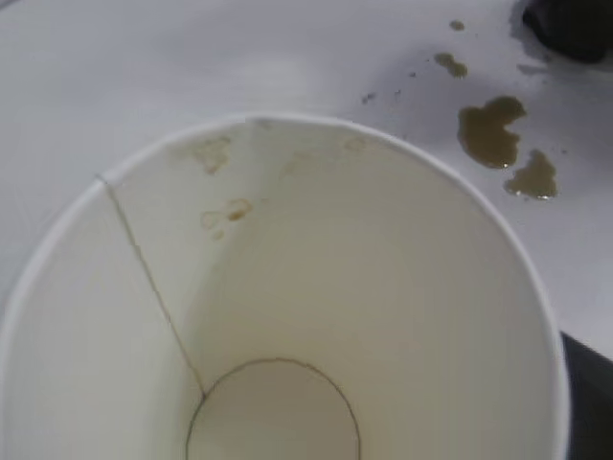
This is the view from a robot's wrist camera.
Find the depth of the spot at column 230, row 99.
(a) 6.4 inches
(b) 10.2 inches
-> (b)
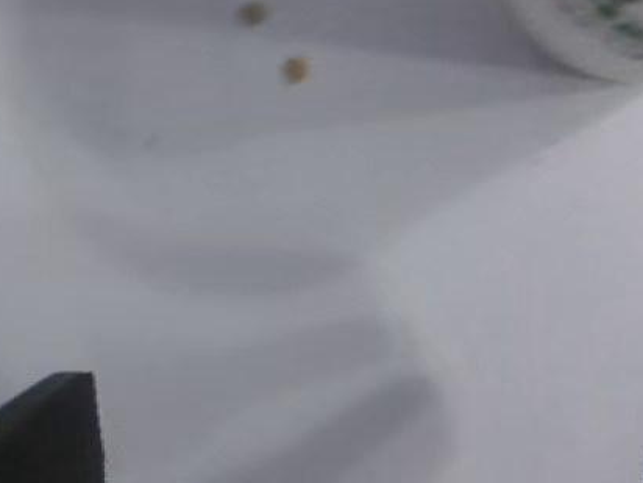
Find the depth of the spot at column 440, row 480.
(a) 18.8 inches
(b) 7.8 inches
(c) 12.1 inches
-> (b)
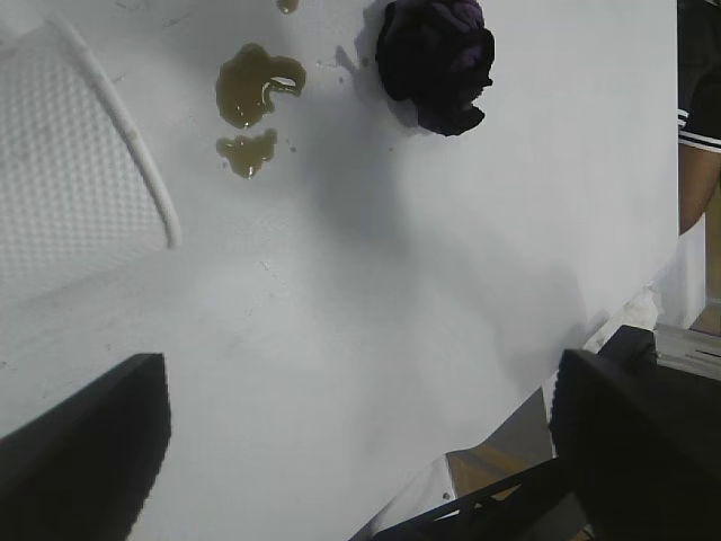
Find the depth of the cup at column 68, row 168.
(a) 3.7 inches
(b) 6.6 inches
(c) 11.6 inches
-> (b)
